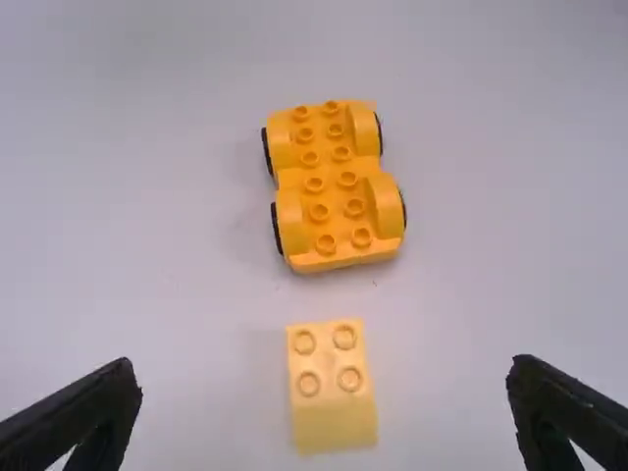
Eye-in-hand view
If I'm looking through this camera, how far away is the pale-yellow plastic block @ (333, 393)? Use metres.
0.145 m from the camera.
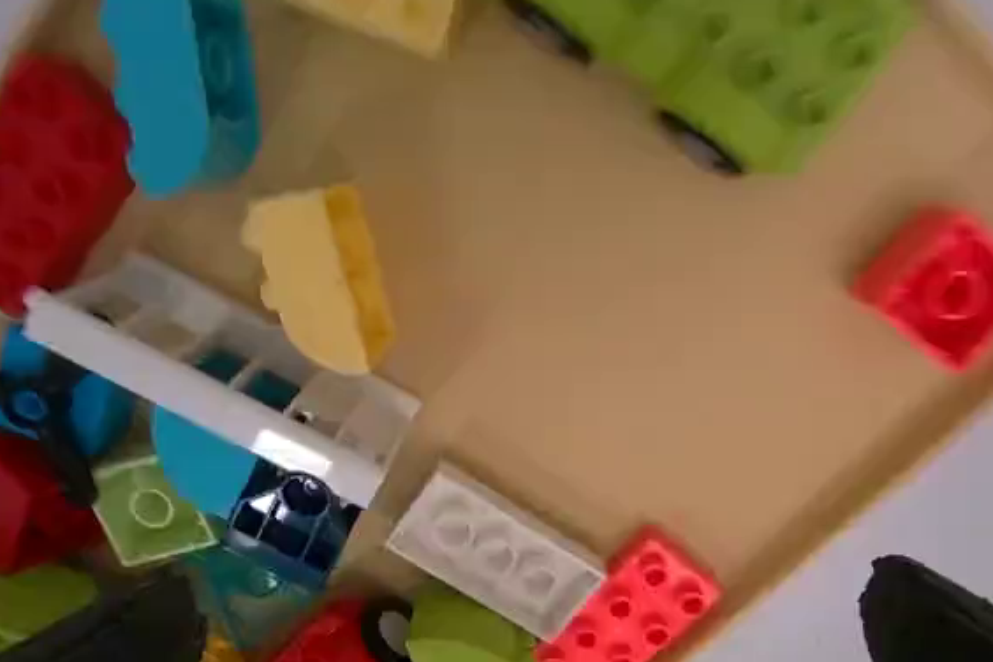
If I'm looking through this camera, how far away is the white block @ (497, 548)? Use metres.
0.210 m from the camera.
